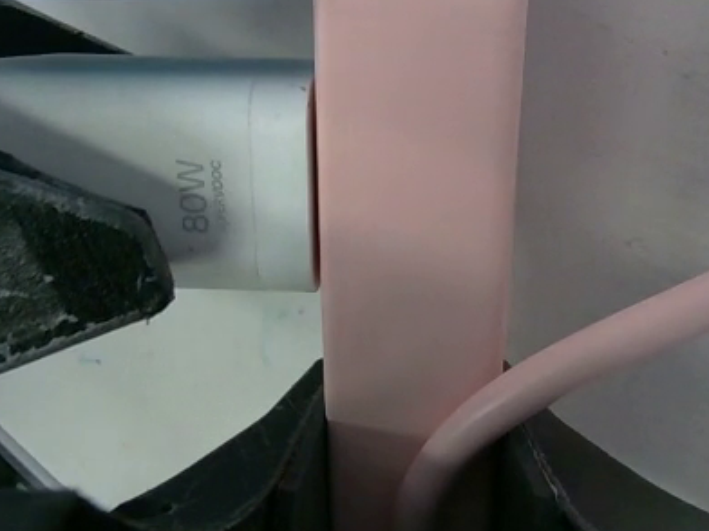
The actual distance between the surface at x=451, y=89 and the surface at x=395, y=517 is close to 6.3 cm.
Taking depth into account, the surface at x=525, y=437 and the surface at x=595, y=4 are 8.7 cm apart.
The surface at x=601, y=282 sits 14.9 cm from the camera.
